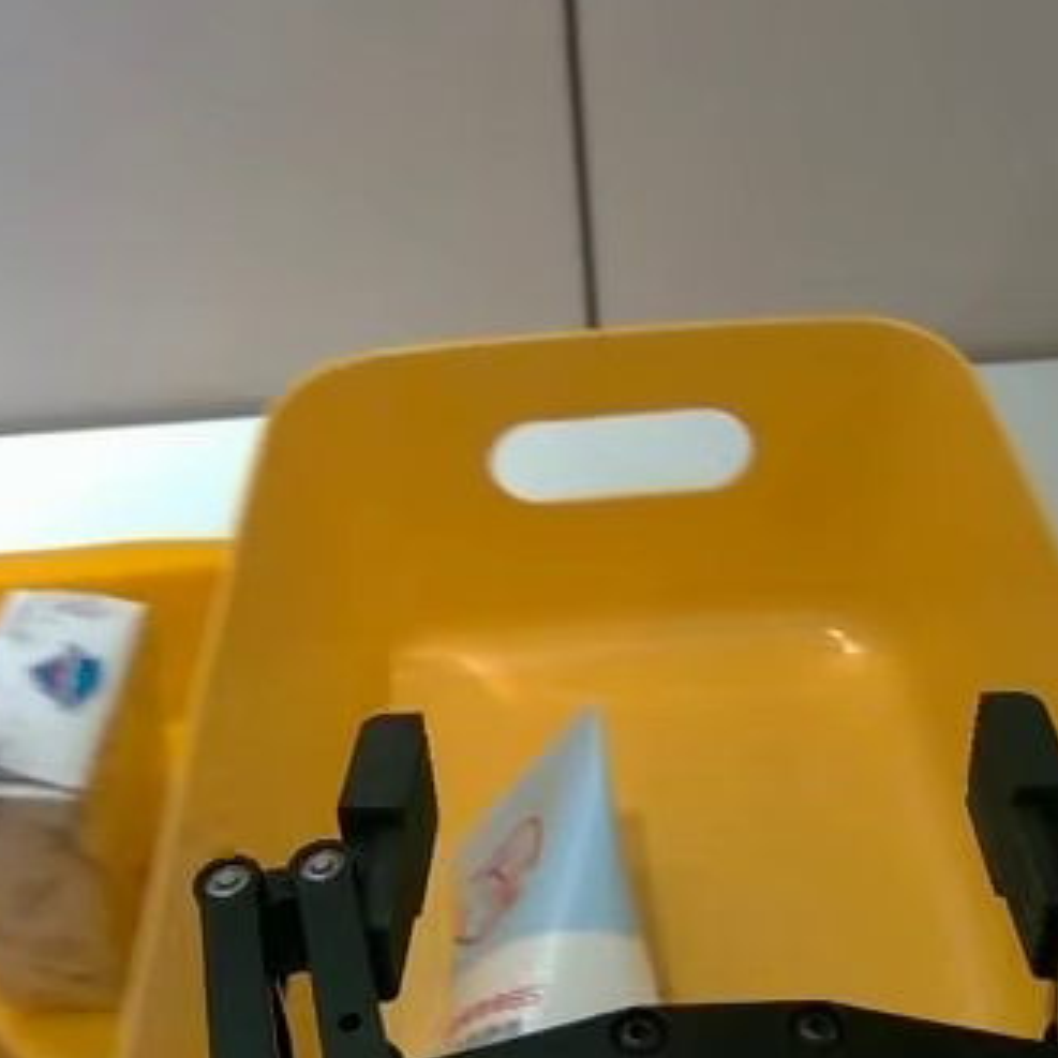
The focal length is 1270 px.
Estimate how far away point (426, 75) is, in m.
0.42
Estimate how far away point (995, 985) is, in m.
0.34
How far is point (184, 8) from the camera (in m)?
0.41
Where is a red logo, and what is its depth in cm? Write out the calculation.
Pixel: (493, 889)
Opposite edges: (457, 937), (542, 824)
Size in pixels = sqrt((542 - 457)^2 + (937 - 824)^2) = 141 px
True size: about 3.9 cm
Distance = focal length * true size / size in pixels = 1270 * 3.9 / 141 = 35.1 cm
